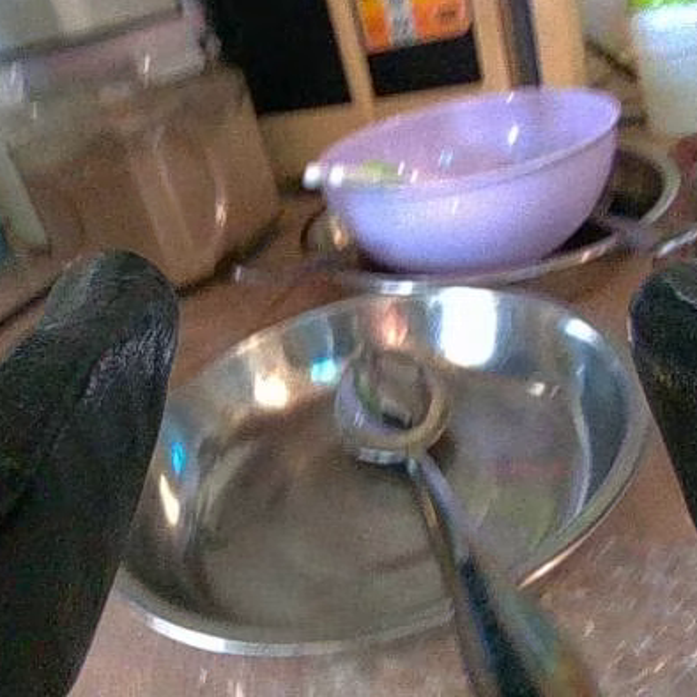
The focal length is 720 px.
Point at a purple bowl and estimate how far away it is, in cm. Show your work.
Location: (510, 206)
Endpoints: (330, 208), (611, 161)
Span in pixels = √((611 - 330)² + (208 - 161)²) = 285 px
True span ≈ 12.3 cm
Depth = focal length × true span / span in pixels = 720 × 12.3 / 285 = 31.1 cm
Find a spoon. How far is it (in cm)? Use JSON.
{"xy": [393, 405], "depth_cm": 24.5}
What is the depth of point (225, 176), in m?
0.404
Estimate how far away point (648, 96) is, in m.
0.446
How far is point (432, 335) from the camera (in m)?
0.269
